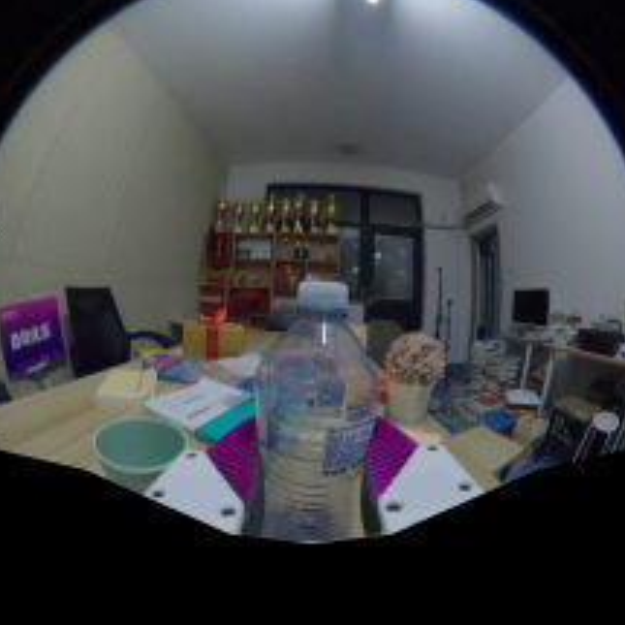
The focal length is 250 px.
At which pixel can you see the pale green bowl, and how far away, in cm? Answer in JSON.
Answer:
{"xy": [140, 446], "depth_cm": 16.4}

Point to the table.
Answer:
(74, 425)

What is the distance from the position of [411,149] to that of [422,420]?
140.08 inches

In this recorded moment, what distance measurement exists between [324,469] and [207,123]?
3479 mm

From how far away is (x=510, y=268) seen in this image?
2304mm

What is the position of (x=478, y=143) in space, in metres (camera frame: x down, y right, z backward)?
(-2.173, 2.134, -2.132)

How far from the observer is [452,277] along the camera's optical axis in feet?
11.272

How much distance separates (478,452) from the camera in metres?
0.667

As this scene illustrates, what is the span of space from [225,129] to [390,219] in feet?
8.719

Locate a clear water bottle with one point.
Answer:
(312,411)

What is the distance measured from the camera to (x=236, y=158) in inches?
127.51

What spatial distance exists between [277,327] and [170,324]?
1.308 meters

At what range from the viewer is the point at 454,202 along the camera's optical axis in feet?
11.109

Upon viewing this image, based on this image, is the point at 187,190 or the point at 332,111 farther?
the point at 187,190

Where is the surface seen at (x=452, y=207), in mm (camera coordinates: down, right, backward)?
(-1690, 2252, -3394)

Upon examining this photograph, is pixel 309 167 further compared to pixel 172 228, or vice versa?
pixel 309 167

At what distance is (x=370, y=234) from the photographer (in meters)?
3.468

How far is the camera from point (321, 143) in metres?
2.894

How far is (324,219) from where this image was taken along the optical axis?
131.71 inches

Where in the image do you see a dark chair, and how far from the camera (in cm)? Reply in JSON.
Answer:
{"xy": [103, 324], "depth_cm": 120.5}

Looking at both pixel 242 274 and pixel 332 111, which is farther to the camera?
pixel 242 274
